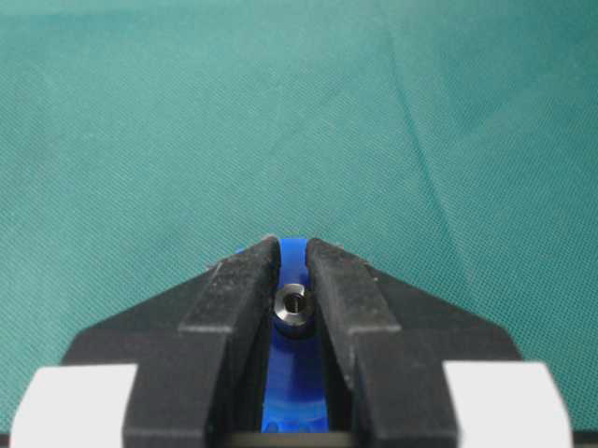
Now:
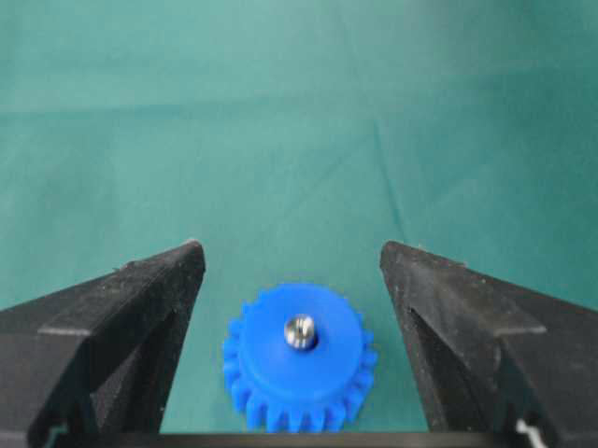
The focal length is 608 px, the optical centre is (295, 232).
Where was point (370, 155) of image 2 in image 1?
[383, 74]
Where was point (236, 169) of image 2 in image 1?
[210, 90]
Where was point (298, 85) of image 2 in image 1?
out of view
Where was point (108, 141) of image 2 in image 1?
[44, 52]
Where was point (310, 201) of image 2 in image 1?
[306, 131]
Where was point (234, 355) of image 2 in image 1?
hidden
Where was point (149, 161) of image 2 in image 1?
[96, 79]
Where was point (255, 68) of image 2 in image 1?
out of view
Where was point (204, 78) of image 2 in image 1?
out of view
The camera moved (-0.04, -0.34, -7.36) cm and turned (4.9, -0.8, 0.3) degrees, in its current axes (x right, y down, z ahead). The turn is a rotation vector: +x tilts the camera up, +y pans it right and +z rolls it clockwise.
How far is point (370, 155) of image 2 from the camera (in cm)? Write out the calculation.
In image 1: (383, 74)
Lens distortion: small
Without the rotation = (383, 74) rotated by (-4.9, 0.8, -0.3) degrees = (389, 128)
Disparity in y = 128 - 155 = -27 px
Pixels from centre = 128 - 232 = -104 px
Depth = (focal length * move down - pixels from centre * move ahead) / disparity = (608 * (-0.34) - (-104) * (-7.36)) / (-27) = (-206.72 - 765.44) / (-27) = -972.16 / (-27) = 36.0 cm
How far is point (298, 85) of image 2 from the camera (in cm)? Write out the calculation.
In image 1: out of view, so can't triangulate
Depth by eye ≈ 38.1 cm
